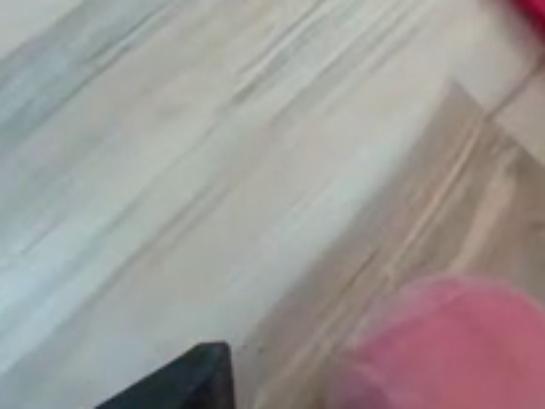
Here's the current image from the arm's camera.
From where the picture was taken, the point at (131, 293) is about 0.12m away.
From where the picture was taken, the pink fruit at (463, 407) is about 0.10m away.
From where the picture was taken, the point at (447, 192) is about 0.13m away.
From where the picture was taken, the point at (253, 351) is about 0.12m away.
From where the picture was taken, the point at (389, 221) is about 0.13m away.
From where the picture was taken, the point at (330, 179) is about 0.13m away.
